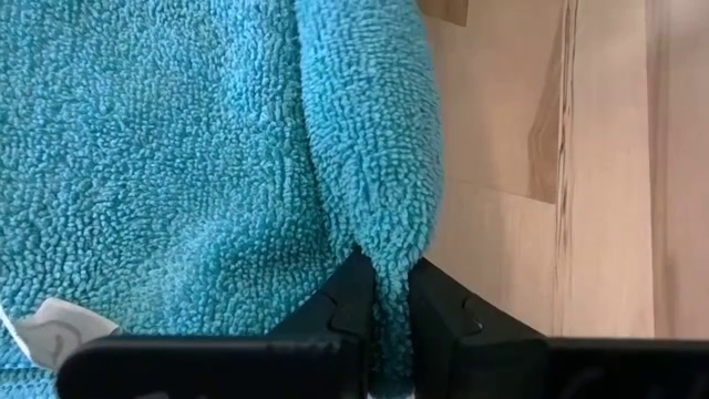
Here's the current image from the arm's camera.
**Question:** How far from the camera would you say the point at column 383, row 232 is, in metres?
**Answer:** 0.091 m

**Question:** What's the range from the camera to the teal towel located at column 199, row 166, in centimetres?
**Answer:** 10.4 cm

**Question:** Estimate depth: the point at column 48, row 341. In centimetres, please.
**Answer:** 8.8 cm

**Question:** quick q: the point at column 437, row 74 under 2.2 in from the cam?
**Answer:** No

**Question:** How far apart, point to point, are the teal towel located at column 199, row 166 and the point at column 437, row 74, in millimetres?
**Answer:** 77 mm

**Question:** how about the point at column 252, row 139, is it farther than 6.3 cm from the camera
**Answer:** Yes

